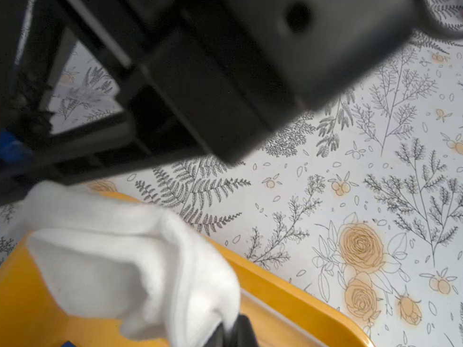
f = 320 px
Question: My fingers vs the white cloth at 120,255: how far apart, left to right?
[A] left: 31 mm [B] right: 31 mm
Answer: A

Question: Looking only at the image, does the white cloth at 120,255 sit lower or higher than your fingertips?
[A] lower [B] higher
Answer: B

